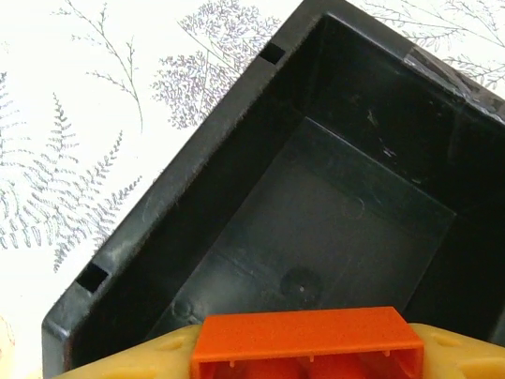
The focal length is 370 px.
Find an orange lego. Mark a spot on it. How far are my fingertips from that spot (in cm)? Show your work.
Where the fingertips would meet: pixel (307, 343), depth ≈ 9.3 cm
Orange lego: pixel (304, 373), depth ≈ 8.3 cm
Forward = object depth − fingertip depth = 8.3 − 9.3 = -1.0 cm
Right of the fingertips ≈ -0.1 cm
Down from the fingertips ≈ 0.3 cm
Straight-line distance = √(forward² + right² + down²) = √((-1.0)² + (-0.1)² + 0.3²) = 1.0 cm
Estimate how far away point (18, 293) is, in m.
0.171
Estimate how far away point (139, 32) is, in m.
0.209
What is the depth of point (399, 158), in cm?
18.6
